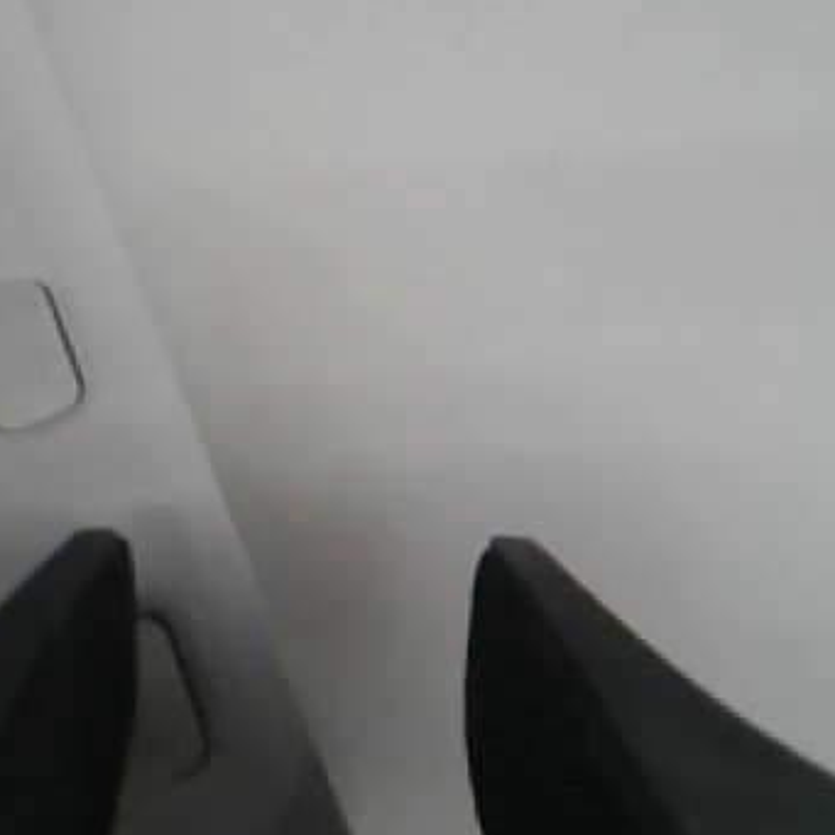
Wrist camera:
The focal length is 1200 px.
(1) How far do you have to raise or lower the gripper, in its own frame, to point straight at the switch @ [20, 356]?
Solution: 1.0 inches up
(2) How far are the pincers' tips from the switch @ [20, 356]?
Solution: Approximately 1.9 inches
